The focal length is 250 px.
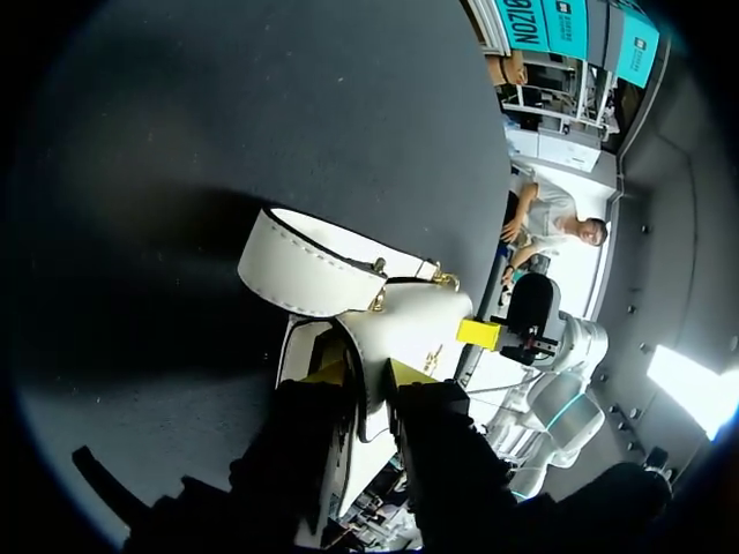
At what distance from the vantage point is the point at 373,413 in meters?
0.094

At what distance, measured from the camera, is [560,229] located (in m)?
1.189

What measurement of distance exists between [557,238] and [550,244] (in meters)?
0.071

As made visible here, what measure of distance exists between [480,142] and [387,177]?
239 millimetres

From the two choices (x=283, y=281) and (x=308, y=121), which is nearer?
(x=283, y=281)

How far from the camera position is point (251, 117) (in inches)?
2.54

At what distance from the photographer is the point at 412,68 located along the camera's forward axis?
120mm

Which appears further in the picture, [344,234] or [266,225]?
[344,234]

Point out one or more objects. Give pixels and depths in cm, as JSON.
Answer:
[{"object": "white strap", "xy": [305, 270], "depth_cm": 6.3}]

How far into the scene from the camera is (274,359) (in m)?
0.109

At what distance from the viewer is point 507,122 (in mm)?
2496

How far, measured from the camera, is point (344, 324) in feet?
0.329

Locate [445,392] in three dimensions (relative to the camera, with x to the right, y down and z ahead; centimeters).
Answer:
(2.7, 4.2, 7.7)

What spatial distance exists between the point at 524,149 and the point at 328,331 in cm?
477.7

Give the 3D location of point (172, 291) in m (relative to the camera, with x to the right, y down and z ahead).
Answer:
(-0.065, 0.006, 0.062)

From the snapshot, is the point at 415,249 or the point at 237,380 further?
the point at 415,249

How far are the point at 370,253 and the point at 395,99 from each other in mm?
96

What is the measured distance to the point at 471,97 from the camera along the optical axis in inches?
8.54
